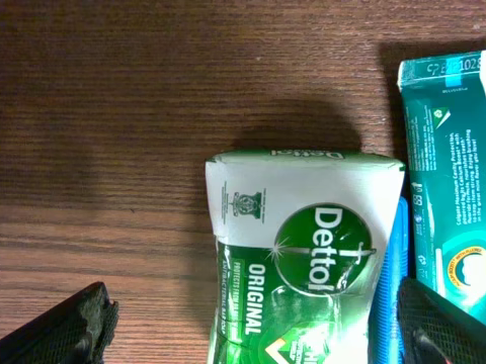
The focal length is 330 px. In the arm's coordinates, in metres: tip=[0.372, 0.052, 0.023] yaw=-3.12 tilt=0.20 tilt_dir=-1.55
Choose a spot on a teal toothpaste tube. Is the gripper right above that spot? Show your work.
Teal toothpaste tube: at (450, 84)
Spot straight below the gripper: (240, 298)
Offset right in the picture ~ 0.065 m
Offset up in the picture ~ 0.062 m
Picture right, in the arm's axes = (cos(yaw), sin(yaw)) = (cos(-3.12), sin(-3.12)) = (-1.000, -0.022)
Picture up, in the arm's axes = (-sin(yaw), cos(yaw)) = (0.022, -1.000)
Move = offset right * picture right + offset up * picture up = 0.065 * (-1.000, -0.022) + 0.062 * (0.022, -1.000) = (-0.064, -0.063) m
Target = tip + move = (0.372, 0.052) + (-0.064, -0.063) = (0.308, -0.011) m
Length of the move = sqrt((-0.064)**2 + (-0.063)**2) = 0.090 m
Lined up (within 0.02 m)? 0.090 >= 0.02, so no
